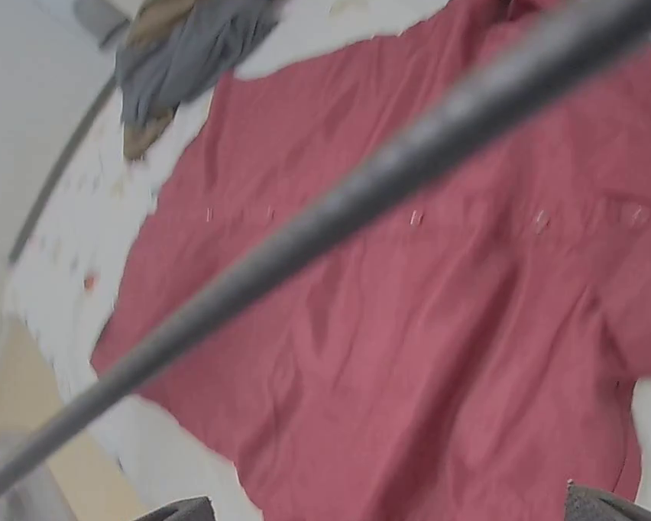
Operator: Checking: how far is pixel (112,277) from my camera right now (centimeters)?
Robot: 59.1 cm
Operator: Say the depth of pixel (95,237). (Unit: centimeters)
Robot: 70.5 cm
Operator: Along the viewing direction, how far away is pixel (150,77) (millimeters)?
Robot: 664 mm
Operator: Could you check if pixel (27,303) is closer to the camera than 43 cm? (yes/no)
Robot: no
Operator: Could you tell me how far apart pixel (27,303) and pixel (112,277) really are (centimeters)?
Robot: 47.8 cm
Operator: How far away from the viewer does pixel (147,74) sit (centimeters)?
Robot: 66.5 cm
